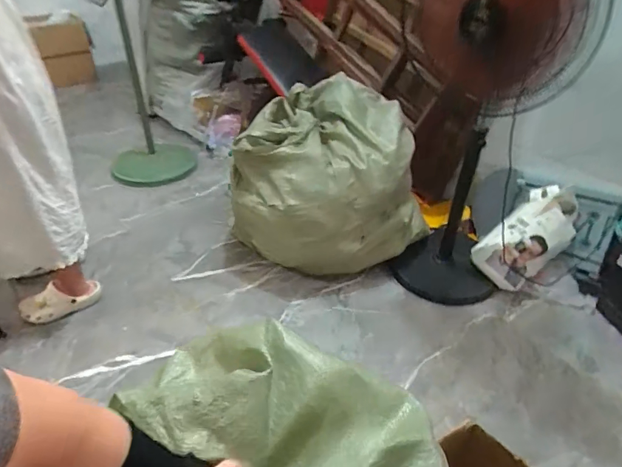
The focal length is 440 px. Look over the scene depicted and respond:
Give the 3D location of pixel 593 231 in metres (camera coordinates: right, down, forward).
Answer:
(1.026, -0.006, 1.579)

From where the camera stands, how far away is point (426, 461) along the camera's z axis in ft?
1.770

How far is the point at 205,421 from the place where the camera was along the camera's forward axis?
0.569 meters

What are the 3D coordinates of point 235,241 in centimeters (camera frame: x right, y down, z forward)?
(-31.1, 3.4, 179.1)

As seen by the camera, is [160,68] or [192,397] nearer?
[192,397]

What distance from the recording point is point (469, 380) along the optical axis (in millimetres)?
1296

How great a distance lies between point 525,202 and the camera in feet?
5.641

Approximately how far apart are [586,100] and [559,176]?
1.039 ft

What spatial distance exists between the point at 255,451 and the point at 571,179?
152.0cm

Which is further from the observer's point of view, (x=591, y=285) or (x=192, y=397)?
(x=591, y=285)

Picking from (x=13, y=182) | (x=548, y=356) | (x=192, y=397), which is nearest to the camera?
(x=192, y=397)

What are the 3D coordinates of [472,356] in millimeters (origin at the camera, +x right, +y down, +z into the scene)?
(503, 383, 1356)

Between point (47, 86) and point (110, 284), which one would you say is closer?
point (47, 86)

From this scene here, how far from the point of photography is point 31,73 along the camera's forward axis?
3.707ft

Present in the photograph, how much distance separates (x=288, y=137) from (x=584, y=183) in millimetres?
1084

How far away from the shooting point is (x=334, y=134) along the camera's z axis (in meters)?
1.531

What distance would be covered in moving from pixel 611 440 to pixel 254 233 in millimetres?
1238

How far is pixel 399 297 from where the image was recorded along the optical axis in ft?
5.055

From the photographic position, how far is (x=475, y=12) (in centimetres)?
109.1

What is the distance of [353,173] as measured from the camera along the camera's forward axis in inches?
56.00

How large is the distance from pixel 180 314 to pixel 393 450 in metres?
1.043

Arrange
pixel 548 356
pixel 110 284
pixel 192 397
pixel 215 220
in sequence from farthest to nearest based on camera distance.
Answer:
1. pixel 215 220
2. pixel 110 284
3. pixel 548 356
4. pixel 192 397

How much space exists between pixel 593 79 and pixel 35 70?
62.88 inches
